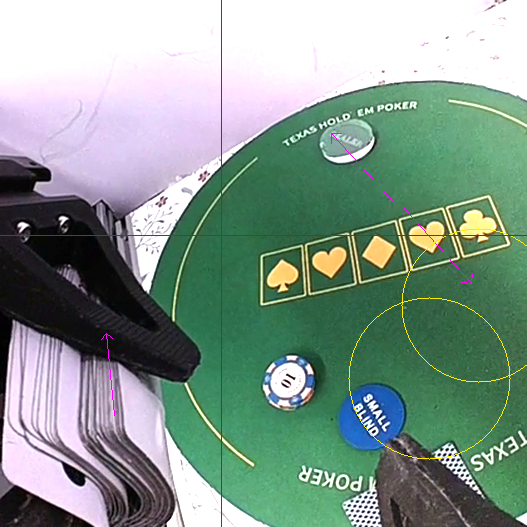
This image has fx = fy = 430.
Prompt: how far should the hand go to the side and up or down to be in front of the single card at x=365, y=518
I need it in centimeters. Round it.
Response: The offset is 9 cm to the right and 18 cm down.

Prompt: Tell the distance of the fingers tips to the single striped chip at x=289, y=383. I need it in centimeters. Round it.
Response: 22 cm in a straight line.

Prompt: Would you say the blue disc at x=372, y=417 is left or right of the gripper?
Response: Easy: right.

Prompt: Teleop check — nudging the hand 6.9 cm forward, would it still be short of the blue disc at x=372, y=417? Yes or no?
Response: Yes

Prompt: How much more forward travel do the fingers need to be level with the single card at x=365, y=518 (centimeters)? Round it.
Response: 7 cm forward.

